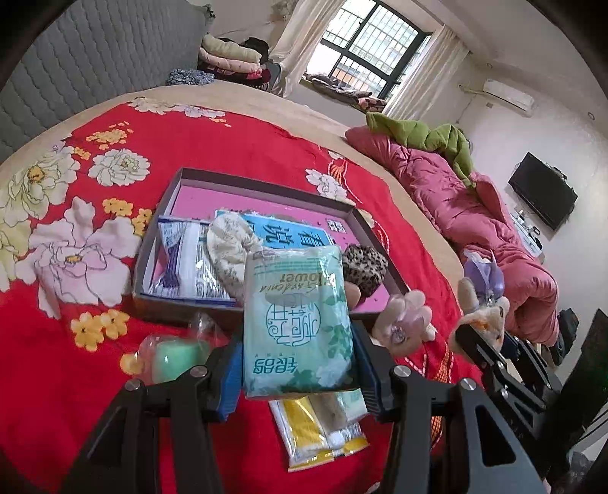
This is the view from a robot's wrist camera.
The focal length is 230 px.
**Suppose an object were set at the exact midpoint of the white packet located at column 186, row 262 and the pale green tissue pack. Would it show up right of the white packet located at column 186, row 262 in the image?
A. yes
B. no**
A. yes

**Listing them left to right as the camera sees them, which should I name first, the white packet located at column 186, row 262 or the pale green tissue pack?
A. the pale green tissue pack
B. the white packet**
B. the white packet

